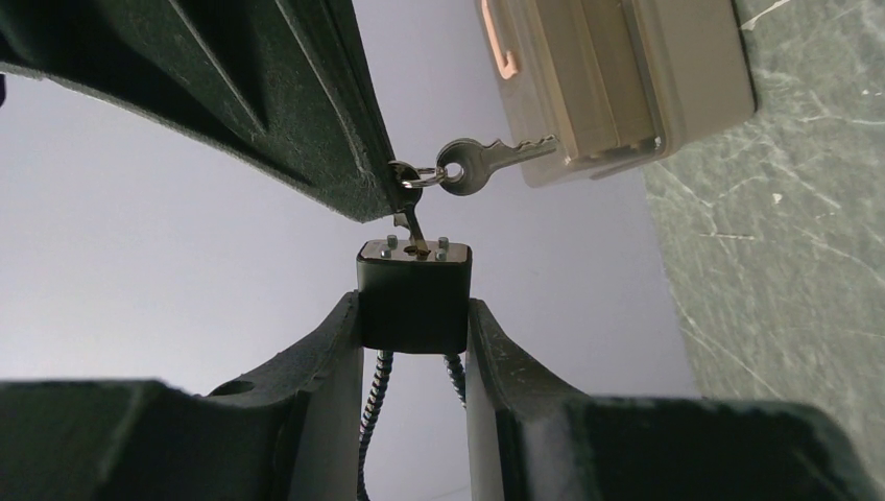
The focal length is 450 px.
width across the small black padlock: 3.2 cm
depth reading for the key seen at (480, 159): 12.5 cm
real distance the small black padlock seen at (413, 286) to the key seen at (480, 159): 4.1 cm
